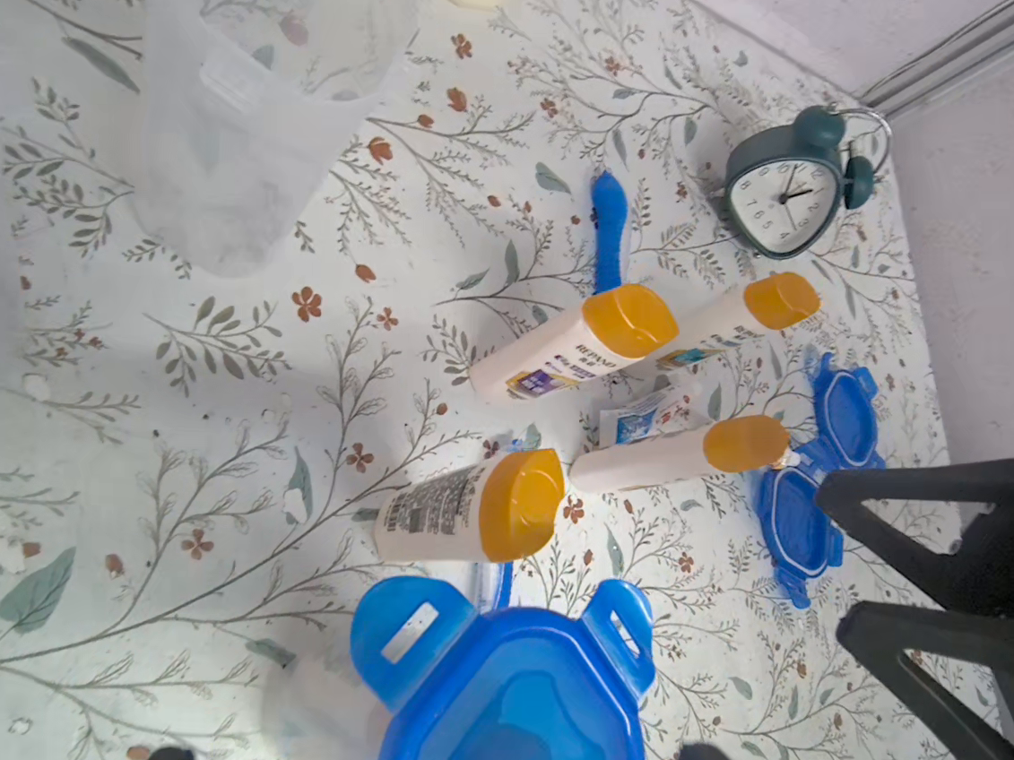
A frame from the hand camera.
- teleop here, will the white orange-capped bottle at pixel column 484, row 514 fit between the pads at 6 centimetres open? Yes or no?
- yes
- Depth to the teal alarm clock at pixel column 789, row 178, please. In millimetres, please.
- approx. 474 millimetres
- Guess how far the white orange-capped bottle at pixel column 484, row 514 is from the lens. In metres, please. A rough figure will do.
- approx. 0.23 metres
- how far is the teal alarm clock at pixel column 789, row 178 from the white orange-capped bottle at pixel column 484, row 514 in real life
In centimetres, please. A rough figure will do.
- approx. 42 centimetres
